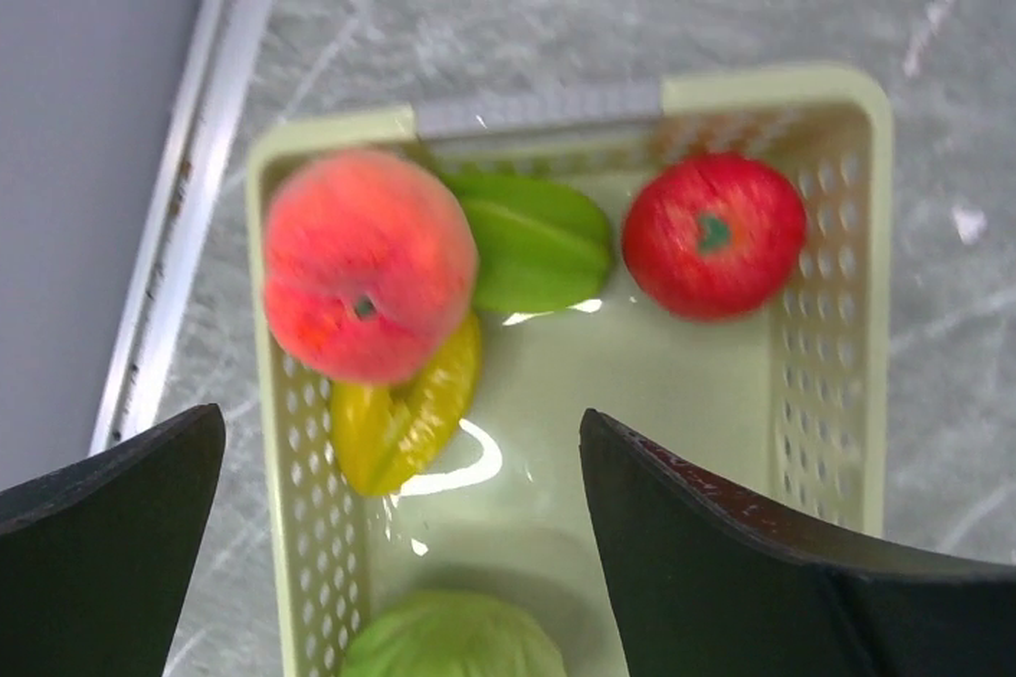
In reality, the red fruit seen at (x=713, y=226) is 2.3 in wide.
